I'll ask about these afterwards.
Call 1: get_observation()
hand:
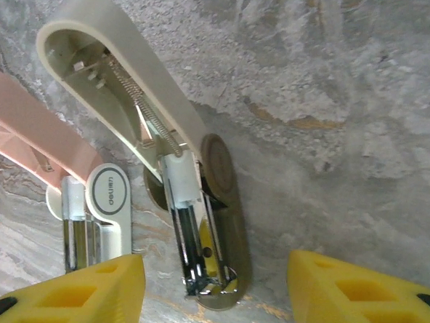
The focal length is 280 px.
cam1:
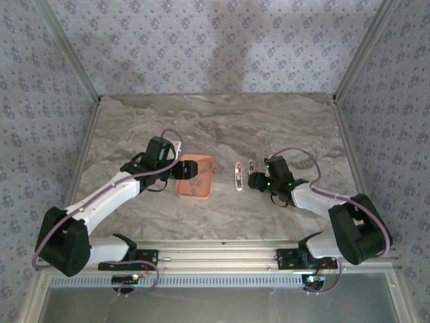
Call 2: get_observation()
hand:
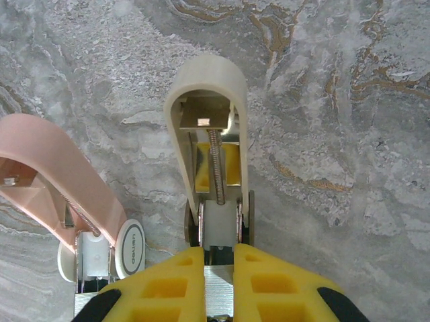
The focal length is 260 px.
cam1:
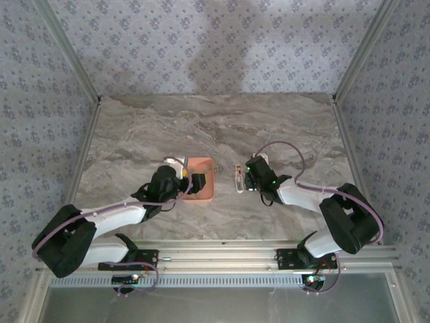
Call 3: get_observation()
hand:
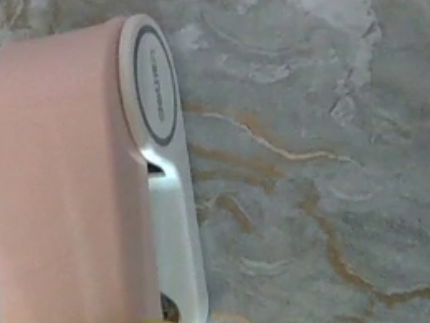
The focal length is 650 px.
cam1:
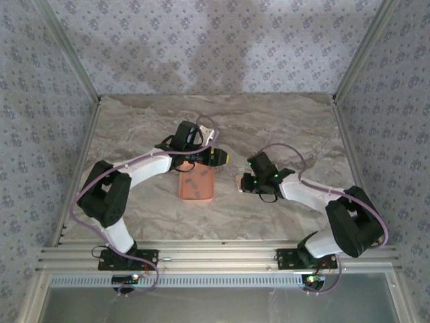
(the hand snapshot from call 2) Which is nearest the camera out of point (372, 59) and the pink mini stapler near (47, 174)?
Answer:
Between point (372, 59) and the pink mini stapler near (47, 174), the one closer to the camera is the pink mini stapler near (47, 174).
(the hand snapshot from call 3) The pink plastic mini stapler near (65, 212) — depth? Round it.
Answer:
The camera is separated from the pink plastic mini stapler near (65, 212) by 0.09 m.
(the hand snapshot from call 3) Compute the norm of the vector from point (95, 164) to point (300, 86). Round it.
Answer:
The distance of point (95, 164) from point (300, 86) is about 0.04 m.
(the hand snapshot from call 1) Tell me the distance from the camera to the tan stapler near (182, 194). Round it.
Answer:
As far as I can tell, the tan stapler near (182, 194) is 0.10 m from the camera.
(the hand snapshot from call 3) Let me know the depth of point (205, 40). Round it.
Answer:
Point (205, 40) appears at a camera distance of 0.12 m.
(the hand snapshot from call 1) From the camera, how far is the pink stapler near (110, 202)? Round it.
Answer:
The scene depth at the pink stapler near (110, 202) is 0.13 m.
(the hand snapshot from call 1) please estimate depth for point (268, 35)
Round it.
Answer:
The depth of point (268, 35) is 0.12 m.
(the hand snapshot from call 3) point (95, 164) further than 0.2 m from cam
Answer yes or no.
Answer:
No
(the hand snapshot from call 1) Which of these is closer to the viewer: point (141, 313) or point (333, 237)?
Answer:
Point (141, 313) and point (333, 237) differ in depth, and the closer of them is point (333, 237).
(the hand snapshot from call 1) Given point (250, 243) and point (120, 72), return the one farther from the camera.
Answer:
Of point (250, 243) and point (120, 72), the one with the larger depth is point (250, 243).
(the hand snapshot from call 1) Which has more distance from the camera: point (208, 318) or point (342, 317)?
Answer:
For point (342, 317) versus point (208, 318), the deeper object is point (208, 318).
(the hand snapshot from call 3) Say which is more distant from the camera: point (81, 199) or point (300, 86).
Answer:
Of point (81, 199) and point (300, 86), the camera is farther from point (300, 86).
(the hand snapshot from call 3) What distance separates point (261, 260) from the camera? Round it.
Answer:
Along the camera's viewing axis, point (261, 260) is 0.12 m out.
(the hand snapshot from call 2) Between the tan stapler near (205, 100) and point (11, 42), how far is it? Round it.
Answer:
The tan stapler near (205, 100) lies at a distance from point (11, 42) of about 0.17 m.
